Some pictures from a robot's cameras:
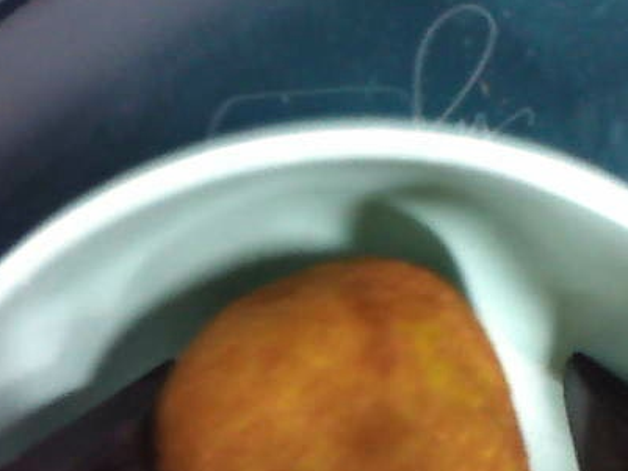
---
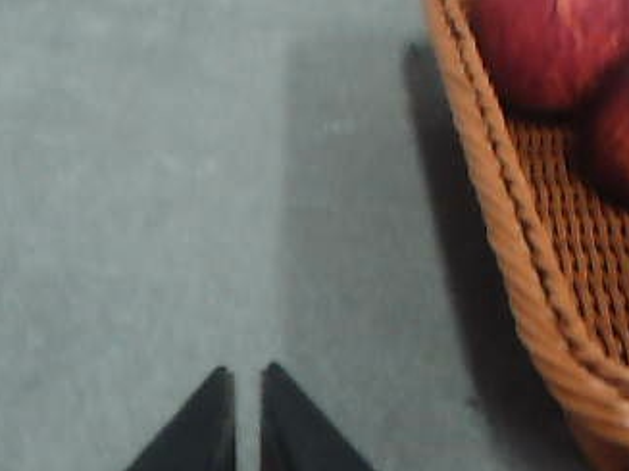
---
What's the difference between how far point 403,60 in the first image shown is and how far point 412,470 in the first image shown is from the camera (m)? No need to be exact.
0.05
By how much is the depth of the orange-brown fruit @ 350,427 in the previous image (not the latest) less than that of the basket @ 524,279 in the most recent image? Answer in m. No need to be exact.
0.14
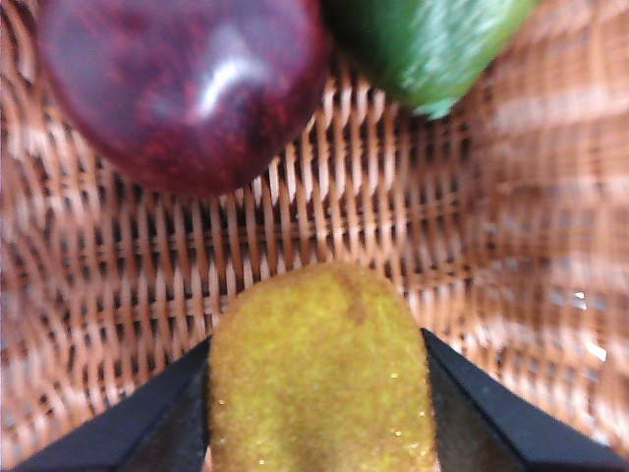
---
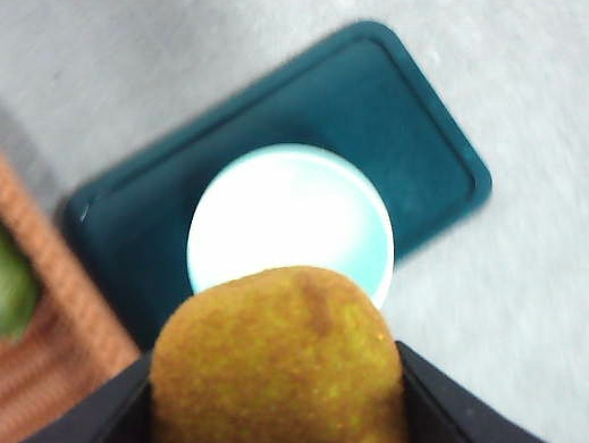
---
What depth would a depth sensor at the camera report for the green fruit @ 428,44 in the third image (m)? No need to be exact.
0.10
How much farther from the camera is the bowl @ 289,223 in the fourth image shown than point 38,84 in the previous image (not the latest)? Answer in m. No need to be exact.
0.22
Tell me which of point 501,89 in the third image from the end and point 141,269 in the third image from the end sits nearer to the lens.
point 141,269 in the third image from the end
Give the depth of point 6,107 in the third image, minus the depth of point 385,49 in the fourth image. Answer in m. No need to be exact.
-0.25
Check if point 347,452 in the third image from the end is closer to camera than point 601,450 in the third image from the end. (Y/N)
Y
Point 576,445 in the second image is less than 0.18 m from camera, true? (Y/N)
N
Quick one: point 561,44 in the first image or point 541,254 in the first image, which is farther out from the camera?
point 561,44 in the first image
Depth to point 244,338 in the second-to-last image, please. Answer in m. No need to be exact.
0.10
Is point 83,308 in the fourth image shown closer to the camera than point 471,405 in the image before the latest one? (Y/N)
N
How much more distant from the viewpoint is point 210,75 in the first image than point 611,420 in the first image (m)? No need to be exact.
0.04
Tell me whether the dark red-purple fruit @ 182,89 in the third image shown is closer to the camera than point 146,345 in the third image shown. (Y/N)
Y
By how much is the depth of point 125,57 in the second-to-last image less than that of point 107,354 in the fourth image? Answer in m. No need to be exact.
0.20
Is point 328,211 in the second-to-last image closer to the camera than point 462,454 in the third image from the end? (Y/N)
Y
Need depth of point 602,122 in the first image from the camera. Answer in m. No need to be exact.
0.14
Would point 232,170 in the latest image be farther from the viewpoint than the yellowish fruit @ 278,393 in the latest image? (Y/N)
Y
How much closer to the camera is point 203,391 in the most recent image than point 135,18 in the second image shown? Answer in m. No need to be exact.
0.39
